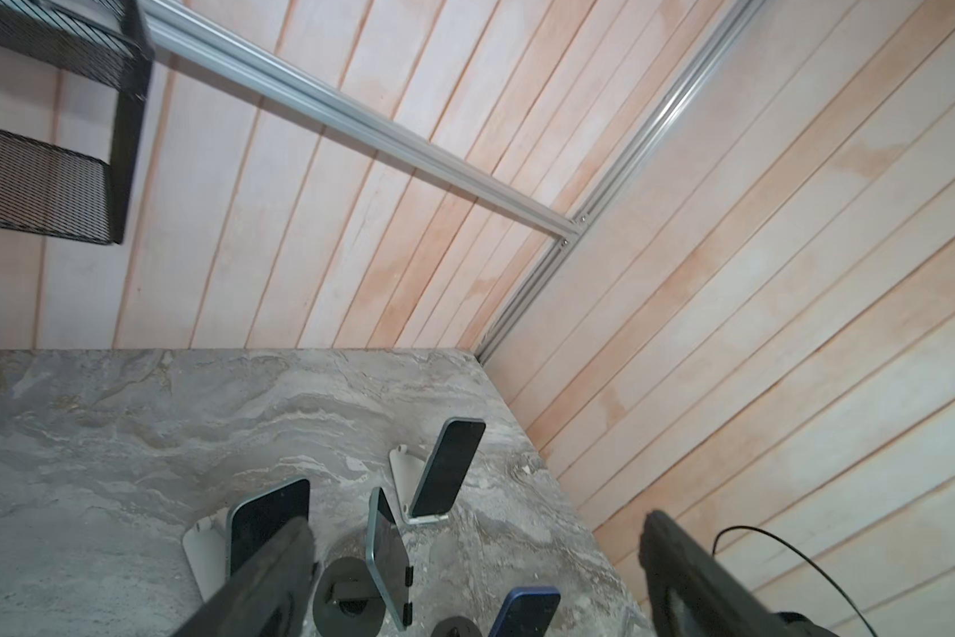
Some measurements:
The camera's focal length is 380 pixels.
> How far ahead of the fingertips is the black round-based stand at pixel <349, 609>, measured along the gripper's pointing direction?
18.1 cm
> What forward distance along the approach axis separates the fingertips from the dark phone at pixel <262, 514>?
16.2 cm
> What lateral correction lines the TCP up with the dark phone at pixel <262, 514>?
18.1 cm to the left
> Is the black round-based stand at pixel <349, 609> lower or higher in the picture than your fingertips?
lower
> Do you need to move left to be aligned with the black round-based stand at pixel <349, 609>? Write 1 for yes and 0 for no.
1
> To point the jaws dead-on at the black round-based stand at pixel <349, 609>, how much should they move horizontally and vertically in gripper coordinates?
13.8 cm to the left; 37.1 cm down
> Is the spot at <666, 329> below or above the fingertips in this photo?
above
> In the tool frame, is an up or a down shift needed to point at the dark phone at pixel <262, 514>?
down
